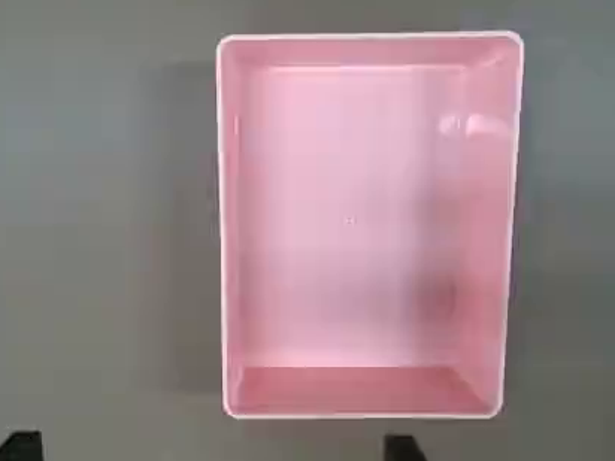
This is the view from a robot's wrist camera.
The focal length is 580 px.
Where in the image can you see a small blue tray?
I don't see any small blue tray in this image.

Give a pixel on the pink box, and its distance along the optical axis in cm.
<364, 217>, 58.8 centimetres

